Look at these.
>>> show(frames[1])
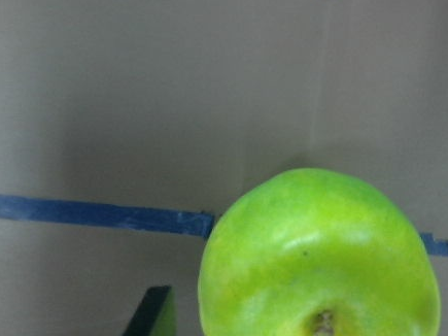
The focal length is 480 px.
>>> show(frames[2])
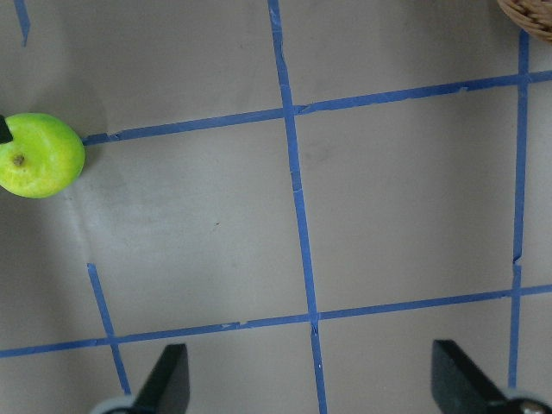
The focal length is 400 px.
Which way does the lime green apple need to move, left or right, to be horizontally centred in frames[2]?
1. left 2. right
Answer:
2
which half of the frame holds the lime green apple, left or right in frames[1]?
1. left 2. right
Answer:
2
